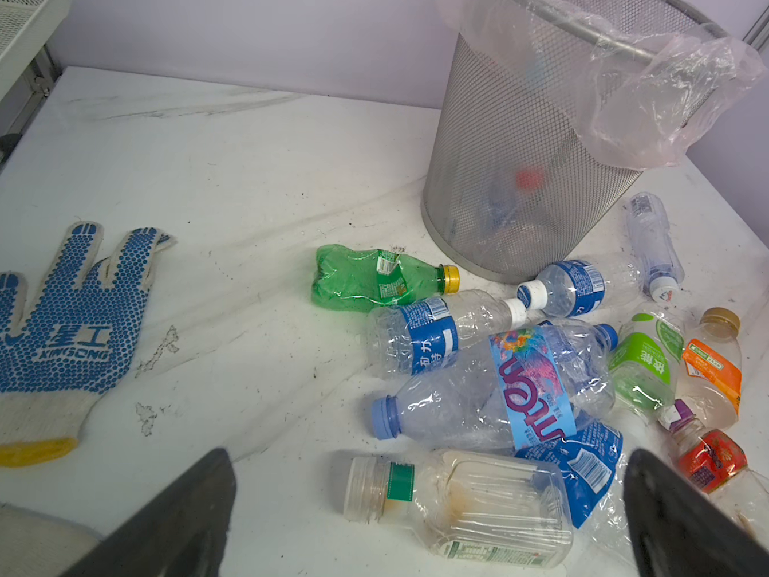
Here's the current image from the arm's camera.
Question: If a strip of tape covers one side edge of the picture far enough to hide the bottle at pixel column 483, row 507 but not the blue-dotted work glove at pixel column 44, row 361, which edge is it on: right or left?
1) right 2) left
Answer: 1

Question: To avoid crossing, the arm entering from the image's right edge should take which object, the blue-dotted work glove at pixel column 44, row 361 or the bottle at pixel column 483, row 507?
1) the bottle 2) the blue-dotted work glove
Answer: 1

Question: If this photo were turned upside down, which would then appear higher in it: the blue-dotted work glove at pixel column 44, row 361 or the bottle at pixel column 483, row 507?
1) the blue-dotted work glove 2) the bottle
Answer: 2

